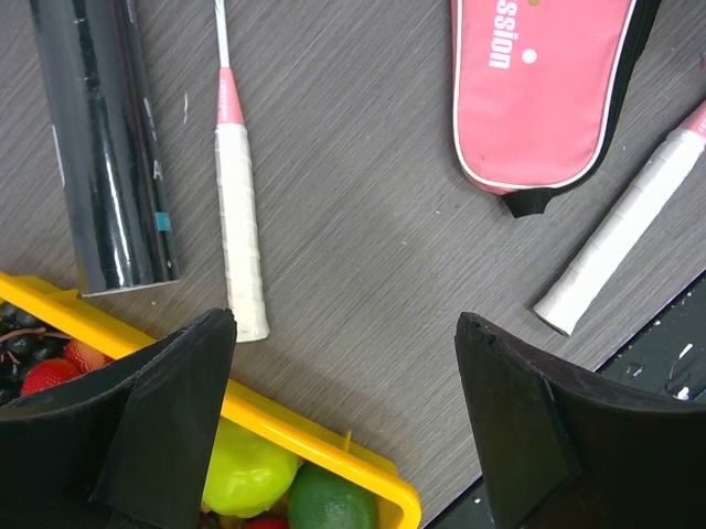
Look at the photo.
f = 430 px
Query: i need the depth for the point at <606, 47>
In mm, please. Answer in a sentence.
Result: That's 296 mm.
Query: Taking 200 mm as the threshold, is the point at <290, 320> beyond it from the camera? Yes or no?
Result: Yes.
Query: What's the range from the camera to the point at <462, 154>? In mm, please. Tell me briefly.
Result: Roughly 307 mm from the viewpoint.
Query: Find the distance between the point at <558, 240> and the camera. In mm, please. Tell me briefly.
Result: Estimated at 326 mm.
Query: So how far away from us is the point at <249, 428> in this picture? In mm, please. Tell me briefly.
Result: About 287 mm from the camera.
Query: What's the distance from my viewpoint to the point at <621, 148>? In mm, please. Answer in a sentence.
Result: I'd say 318 mm.
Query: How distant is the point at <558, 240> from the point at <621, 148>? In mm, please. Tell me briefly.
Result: ~82 mm
